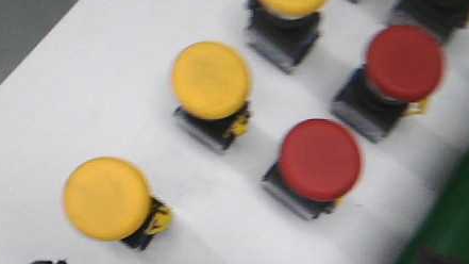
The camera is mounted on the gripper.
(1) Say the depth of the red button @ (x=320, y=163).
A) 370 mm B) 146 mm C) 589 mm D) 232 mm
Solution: D
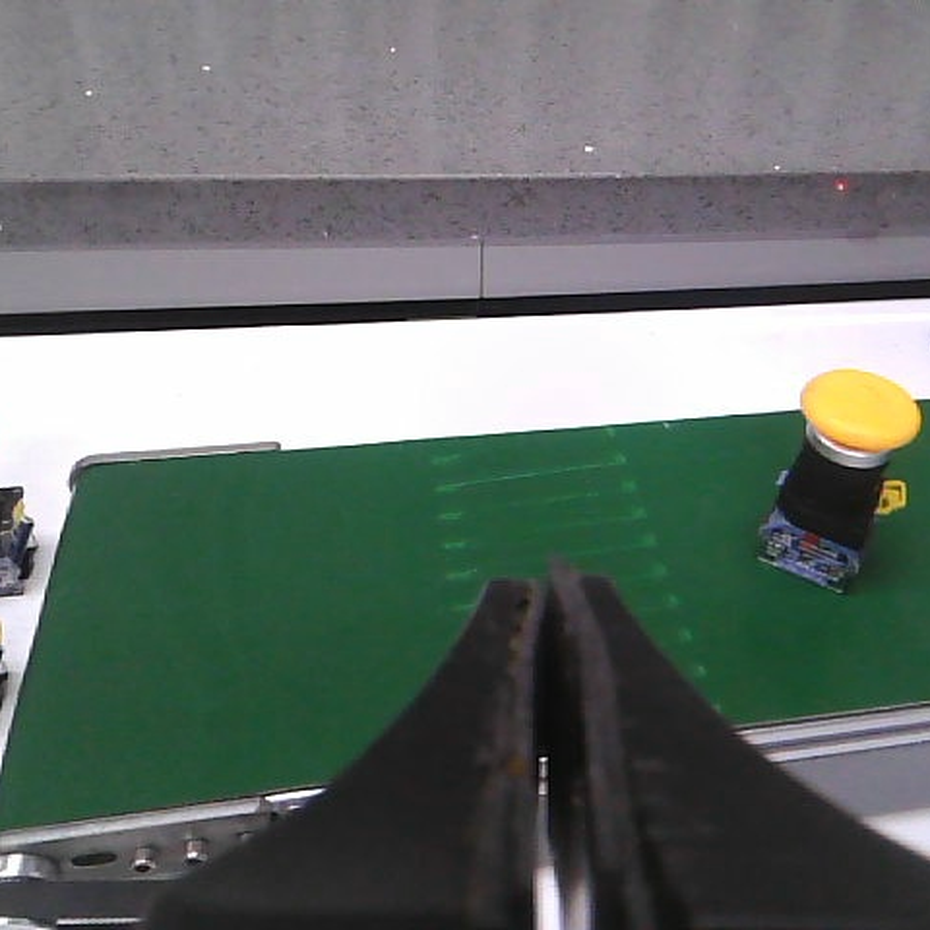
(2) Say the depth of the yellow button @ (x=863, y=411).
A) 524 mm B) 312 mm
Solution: B
